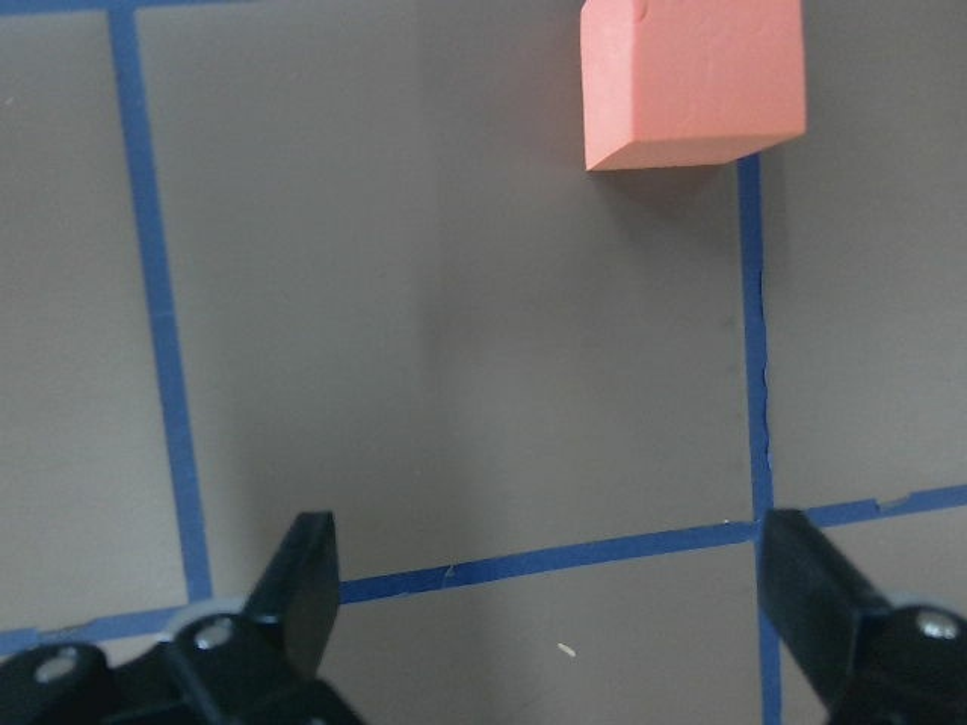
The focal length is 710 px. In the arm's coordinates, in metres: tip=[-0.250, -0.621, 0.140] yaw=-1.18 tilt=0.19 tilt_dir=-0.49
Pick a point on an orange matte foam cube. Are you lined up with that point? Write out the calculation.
Orange matte foam cube: pixel (692, 83)
Spot straight below the gripper: (482, 425)
Gap right in the picture ≈ 0.066 m
Gap up in the picture ≈ 0.122 m
Picture right, in the arm's axes = (cos(yaw), sin(yaw)) = (cos(-1.18), sin(-1.18)) = (0.381, -0.925)
Picture up, in the arm's axes = (-sin(yaw), cos(yaw)) = (0.925, 0.381)
Move = gap right · picture right + gap up · picture up = 0.066 · (0.381, -0.925) + 0.122 · (0.925, 0.381) = (0.138, -0.015) m
New position = tip + move = (-0.250, -0.621) + (0.138, -0.015) = (-0.112, -0.636) m
Distance to move = √(0.138² + (-0.015)²) = 0.139 m
Lined up (within 0.02 m)? 0.139 ≥ 0.02, so no
